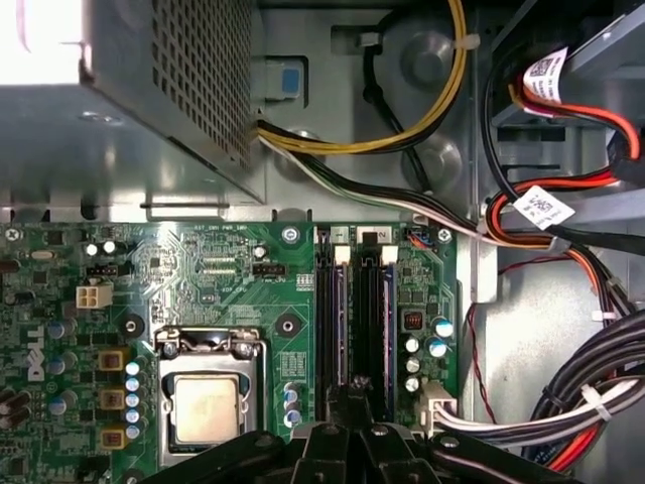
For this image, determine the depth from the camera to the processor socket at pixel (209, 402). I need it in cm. 18.4
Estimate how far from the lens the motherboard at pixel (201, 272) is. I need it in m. 0.189
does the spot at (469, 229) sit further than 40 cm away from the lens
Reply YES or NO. NO.
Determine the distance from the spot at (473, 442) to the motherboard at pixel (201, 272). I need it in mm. 136
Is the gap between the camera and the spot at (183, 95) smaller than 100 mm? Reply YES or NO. YES.
